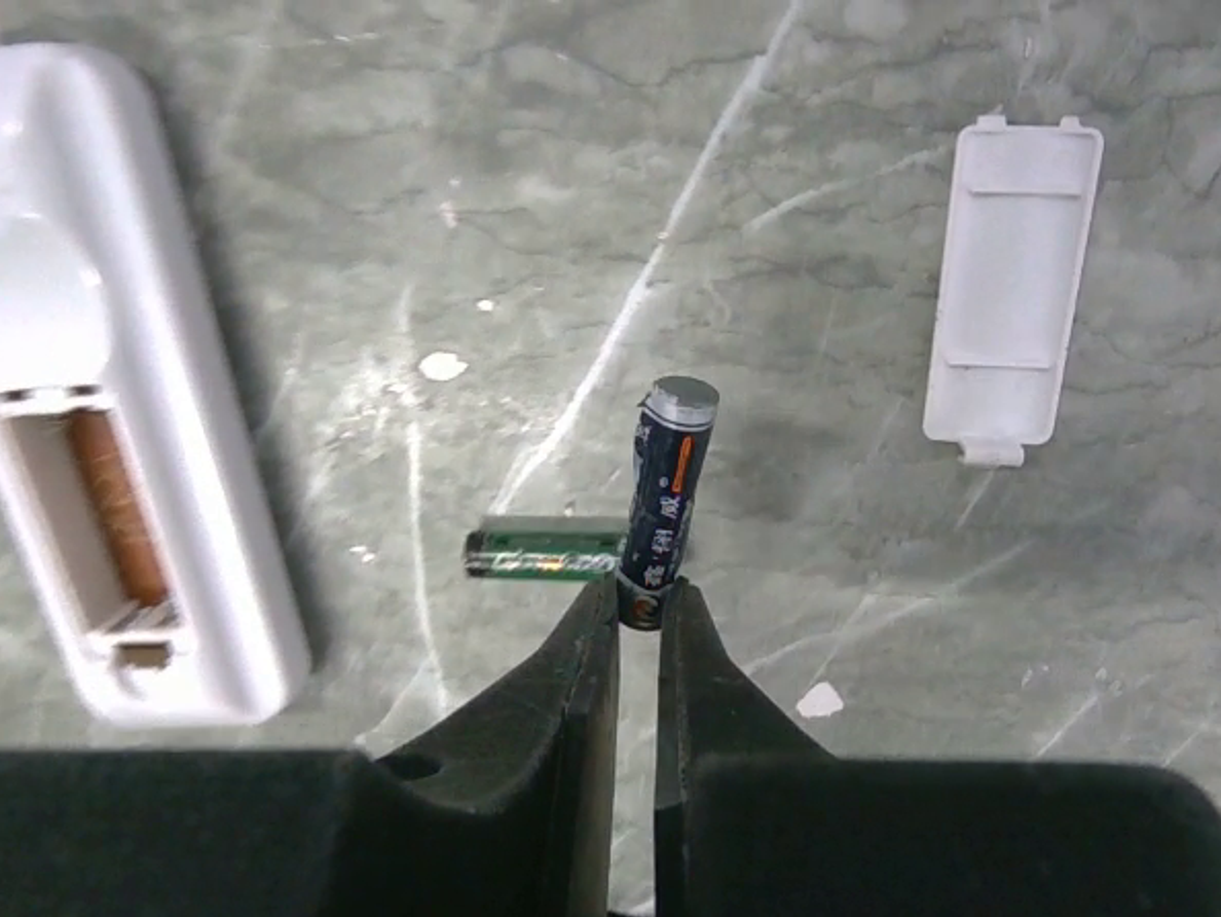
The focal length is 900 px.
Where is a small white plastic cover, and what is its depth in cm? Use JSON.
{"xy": [1022, 165], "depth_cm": 15.0}
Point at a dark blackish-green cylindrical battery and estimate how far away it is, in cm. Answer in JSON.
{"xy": [677, 412], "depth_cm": 12.6}
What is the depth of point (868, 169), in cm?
15.4
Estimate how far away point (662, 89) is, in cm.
15.1
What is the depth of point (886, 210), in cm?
15.6
